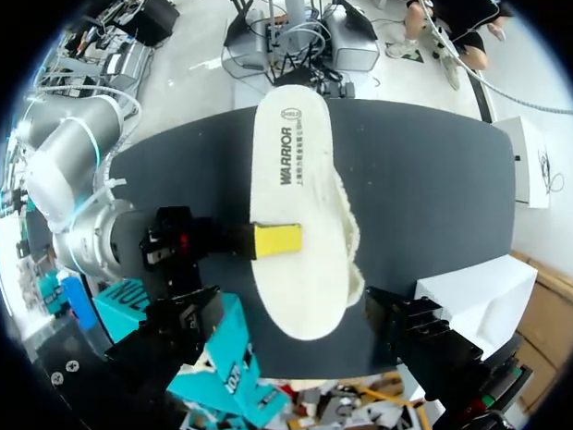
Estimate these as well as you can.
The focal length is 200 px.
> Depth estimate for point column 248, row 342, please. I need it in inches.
about 15.0 in
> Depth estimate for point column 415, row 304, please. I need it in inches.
about 2.4 in
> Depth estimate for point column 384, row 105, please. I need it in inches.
about 11.5 in
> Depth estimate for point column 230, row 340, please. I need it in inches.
about 12.0 in
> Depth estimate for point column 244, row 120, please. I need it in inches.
about 12.9 in
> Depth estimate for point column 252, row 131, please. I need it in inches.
about 13.0 in
